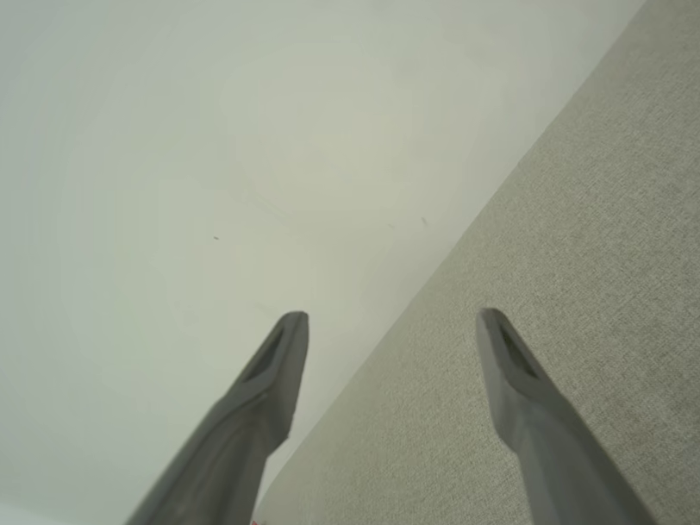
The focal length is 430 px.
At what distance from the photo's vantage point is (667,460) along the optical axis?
0.137 meters

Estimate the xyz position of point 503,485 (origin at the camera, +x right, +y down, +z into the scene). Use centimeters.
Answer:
(8.1, 11.8, 20.2)

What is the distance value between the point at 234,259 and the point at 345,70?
1.039 feet

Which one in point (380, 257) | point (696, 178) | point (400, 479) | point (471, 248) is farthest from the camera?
point (380, 257)

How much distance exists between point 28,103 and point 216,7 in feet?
0.945

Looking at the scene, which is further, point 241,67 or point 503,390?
point 241,67

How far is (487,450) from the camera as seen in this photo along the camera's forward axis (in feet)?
0.741

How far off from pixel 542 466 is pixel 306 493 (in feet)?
1.519

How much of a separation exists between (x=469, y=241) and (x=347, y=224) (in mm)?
258

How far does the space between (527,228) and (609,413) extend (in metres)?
0.175

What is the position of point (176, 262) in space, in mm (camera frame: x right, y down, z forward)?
(-266, 2, 697)

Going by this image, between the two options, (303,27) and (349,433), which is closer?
(349,433)

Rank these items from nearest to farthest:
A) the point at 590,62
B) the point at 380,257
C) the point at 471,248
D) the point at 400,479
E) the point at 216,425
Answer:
the point at 216,425, the point at 400,479, the point at 471,248, the point at 590,62, the point at 380,257

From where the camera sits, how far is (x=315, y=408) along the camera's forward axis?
2.651 feet

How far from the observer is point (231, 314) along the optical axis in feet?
2.396

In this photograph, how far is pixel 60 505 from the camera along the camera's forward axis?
1027 mm

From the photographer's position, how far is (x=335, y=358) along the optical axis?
0.750 m

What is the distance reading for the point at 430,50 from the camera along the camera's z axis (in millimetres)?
523

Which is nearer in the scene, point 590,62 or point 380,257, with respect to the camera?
point 590,62

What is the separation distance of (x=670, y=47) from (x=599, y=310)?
0.201 meters

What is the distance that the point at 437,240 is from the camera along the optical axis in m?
0.629

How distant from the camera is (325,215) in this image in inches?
24.94

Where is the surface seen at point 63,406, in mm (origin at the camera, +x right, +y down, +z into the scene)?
(-563, 285, 869)
